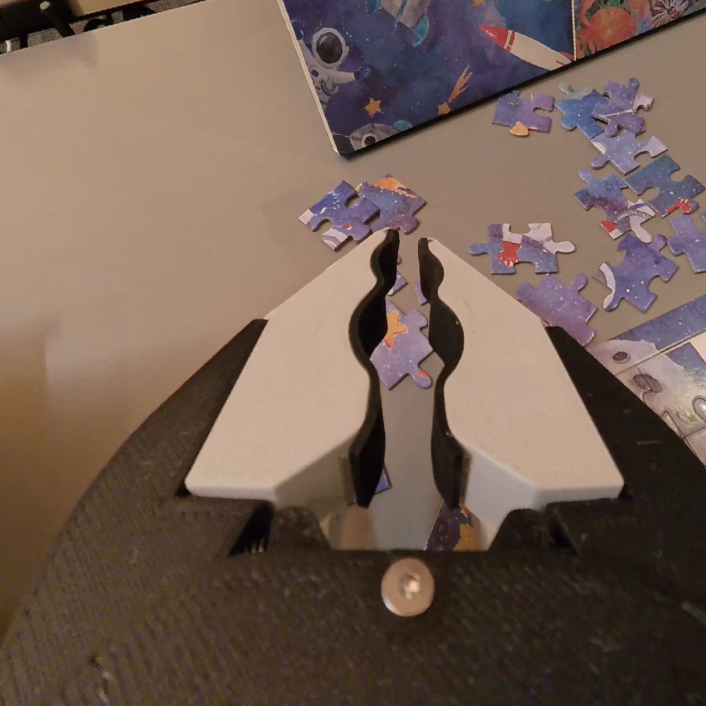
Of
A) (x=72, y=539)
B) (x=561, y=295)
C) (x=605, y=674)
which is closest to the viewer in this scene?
(x=605, y=674)

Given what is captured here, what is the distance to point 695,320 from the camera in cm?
17.7

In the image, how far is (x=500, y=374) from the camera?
0.08 metres

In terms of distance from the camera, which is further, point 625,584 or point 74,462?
point 74,462

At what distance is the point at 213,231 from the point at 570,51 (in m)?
0.22

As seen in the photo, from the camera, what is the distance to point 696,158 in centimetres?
19.8

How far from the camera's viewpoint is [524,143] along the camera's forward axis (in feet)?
0.71

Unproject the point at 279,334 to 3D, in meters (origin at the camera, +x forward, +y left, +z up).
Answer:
(0.096, 0.014, 0.005)

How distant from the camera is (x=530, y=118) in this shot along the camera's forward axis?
219mm

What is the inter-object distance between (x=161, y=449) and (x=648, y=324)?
0.629 ft

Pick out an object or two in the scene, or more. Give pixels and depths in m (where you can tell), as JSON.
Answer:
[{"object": "grey tabletop", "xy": [116, 184], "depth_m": 0.245}, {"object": "orange star", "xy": [394, 329]}]

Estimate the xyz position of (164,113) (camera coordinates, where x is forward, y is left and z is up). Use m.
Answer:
(0.256, 0.107, 0.140)

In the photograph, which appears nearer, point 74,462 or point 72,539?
point 72,539

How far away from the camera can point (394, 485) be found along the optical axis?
0.18m

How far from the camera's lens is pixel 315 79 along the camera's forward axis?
19.8 centimetres

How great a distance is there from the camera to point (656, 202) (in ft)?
0.64

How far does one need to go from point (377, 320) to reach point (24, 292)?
0.21 m

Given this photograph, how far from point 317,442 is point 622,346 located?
6.37 inches
